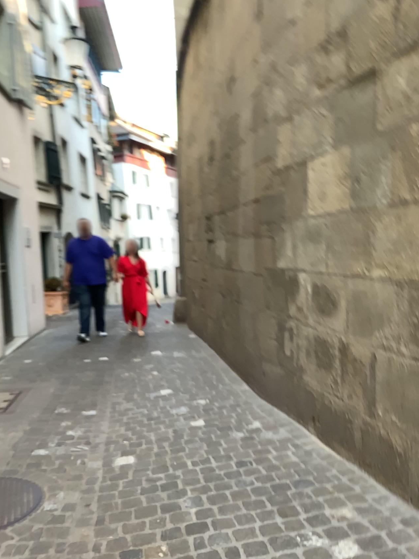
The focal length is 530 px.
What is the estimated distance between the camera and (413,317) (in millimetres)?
2401

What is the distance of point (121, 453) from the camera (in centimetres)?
329

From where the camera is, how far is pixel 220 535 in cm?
231

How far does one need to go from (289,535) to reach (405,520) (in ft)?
1.69

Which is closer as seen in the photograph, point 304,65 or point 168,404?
point 304,65

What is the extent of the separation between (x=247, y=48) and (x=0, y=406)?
3.54 meters

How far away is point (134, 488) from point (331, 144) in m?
2.21

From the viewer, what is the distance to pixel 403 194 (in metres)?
2.44

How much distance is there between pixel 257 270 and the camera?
13.9 feet

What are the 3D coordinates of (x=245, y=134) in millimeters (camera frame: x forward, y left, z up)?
(4472, -302, 1220)

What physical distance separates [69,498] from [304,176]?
2332 millimetres

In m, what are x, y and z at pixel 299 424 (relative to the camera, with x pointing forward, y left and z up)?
(3.60, -0.60, -0.97)

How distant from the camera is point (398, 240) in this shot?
2.48 meters

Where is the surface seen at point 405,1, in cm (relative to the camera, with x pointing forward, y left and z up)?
(235, -87, 123)

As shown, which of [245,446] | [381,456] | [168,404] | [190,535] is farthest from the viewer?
[168,404]

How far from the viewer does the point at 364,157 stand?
280 cm

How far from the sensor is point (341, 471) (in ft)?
9.31

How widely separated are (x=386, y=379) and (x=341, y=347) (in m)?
0.45

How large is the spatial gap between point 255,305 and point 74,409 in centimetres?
167

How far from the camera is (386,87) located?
8.36 feet

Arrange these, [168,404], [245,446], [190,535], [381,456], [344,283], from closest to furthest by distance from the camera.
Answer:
[190,535]
[381,456]
[344,283]
[245,446]
[168,404]

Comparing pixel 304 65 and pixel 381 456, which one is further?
pixel 304 65
